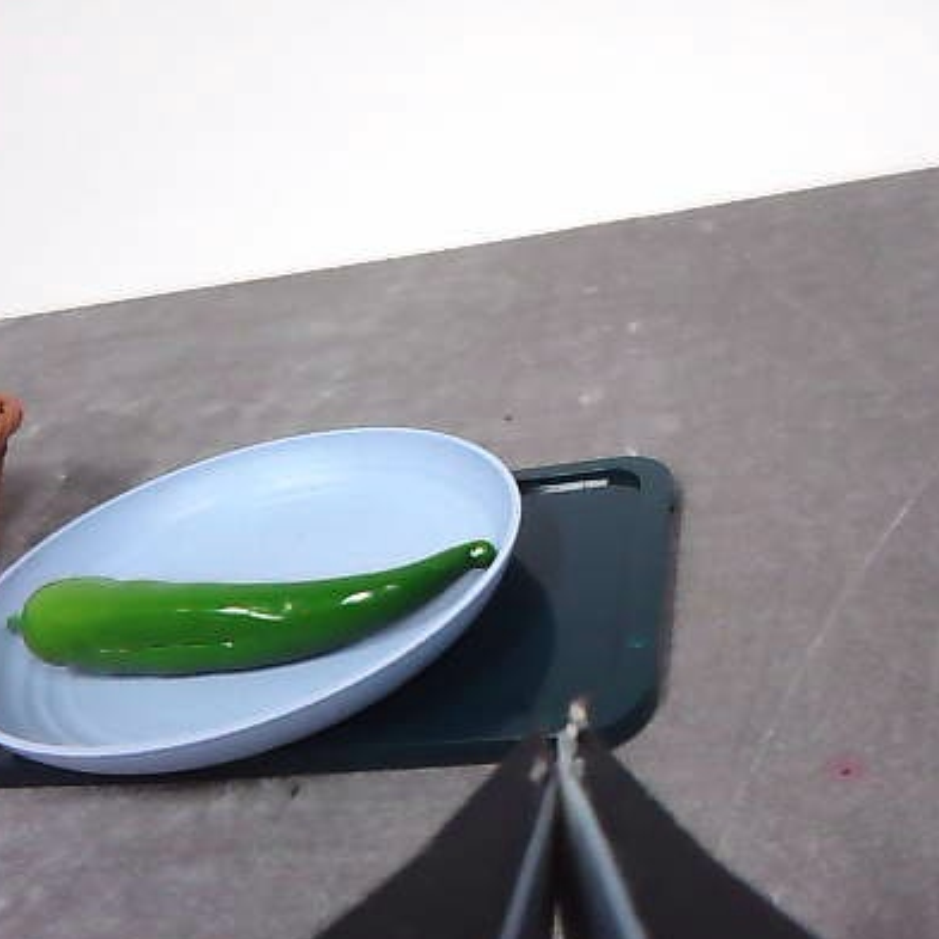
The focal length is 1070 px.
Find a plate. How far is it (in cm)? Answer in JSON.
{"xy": [340, 502], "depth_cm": 44.8}
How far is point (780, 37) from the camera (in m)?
0.663
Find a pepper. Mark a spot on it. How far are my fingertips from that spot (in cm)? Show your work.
Where the fingertips would meet: at (558, 756), depth ≈ 13.4 cm
Pepper: at (101, 624), depth ≈ 35.6 cm
Forward = object depth − fingertip depth = 35.6 − 13.4 = 22.2 cm
Right of the fingertips ≈ -15.1 cm
Down from the fingertips ≈ -0.1 cm
Total distance = √(forward² + right² + down²) = √(22.2² + (-15.1)² + (-0.1)²) = 26.8 cm
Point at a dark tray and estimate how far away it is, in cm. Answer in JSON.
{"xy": [574, 622], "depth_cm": 35.9}
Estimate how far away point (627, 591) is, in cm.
36.5
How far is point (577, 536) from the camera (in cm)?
40.5
